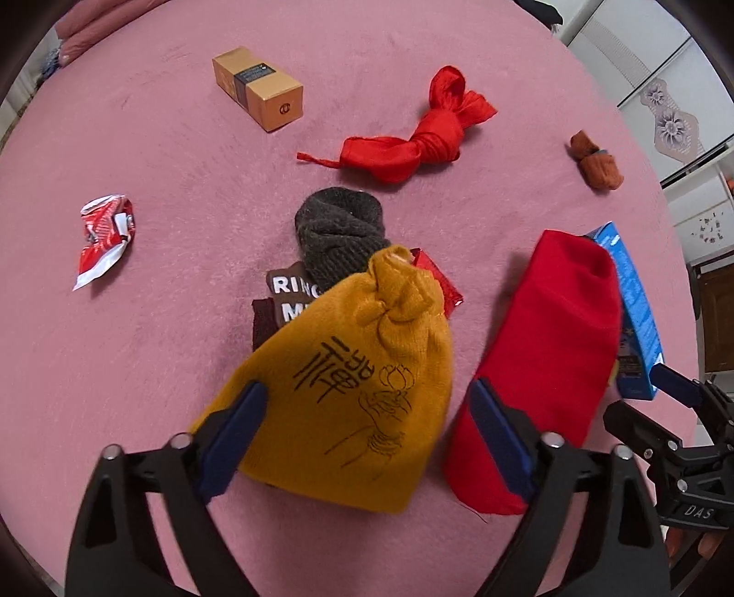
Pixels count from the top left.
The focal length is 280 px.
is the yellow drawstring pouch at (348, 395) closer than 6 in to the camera Yes.
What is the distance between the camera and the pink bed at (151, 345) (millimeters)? 152
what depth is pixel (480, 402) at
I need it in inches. 3.8
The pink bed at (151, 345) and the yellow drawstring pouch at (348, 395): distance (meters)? 0.147
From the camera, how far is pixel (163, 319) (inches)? 6.2
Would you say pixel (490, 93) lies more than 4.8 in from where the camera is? Yes.
